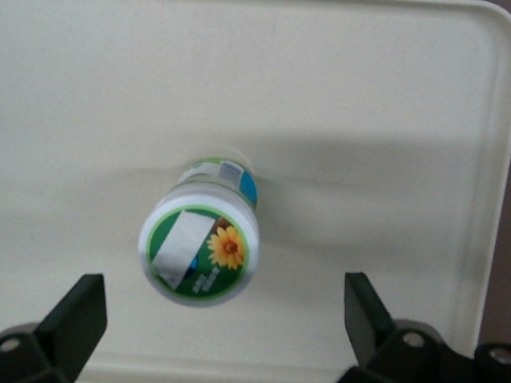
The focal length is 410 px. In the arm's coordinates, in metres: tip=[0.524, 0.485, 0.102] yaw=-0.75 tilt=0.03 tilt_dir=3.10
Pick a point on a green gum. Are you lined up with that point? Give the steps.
Green gum: at (200, 243)
Spot straight below the gripper: (232, 246)
Error right in the image ≈ -0.015 m
Error up in the image ≈ 0.001 m
Image right, in the arm's axes = (cos(yaw), sin(yaw)) = (cos(-0.75), sin(-0.75)) = (0.732, -0.682)
Image up, in the arm's axes = (-sin(yaw), cos(yaw)) = (0.682, 0.732)
Move = error right · image right + error up · image up = -0.015 · (0.732, -0.682) + 0.001 · (0.682, 0.732) = (-0.010, 0.011) m
New position = tip + move = (0.524, 0.485) + (-0.010, 0.011) = (0.514, 0.496) m
Distance to move = √((-0.010)² + 0.011²) = 0.015 m
Lined up (within 0.02 m)? 0.015 < 0.02, so yes
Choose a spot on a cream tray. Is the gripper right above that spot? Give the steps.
Cream tray: at (36, 72)
Spot straight below the gripper: (232, 246)
Error right in the image ≈ -0.127 m
Error up in the image ≈ 0.080 m
Image right, in the arm's axes = (cos(yaw), sin(yaw)) = (cos(-0.75), sin(-0.75)) = (0.732, -0.682)
Image up, in the arm's axes = (-sin(yaw), cos(yaw)) = (0.682, 0.732)
Move = error right · image right + error up · image up = -0.127 · (0.732, -0.682) + 0.080 · (0.682, 0.732) = (-0.038, 0.145) m
New position = tip + move = (0.524, 0.485) + (-0.038, 0.145) = (0.486, 0.630) m
Distance to move = √((-0.038)² + 0.145²) = 0.150 m
Lined up (within 0.02 m)? 0.150 ≥ 0.02, so no
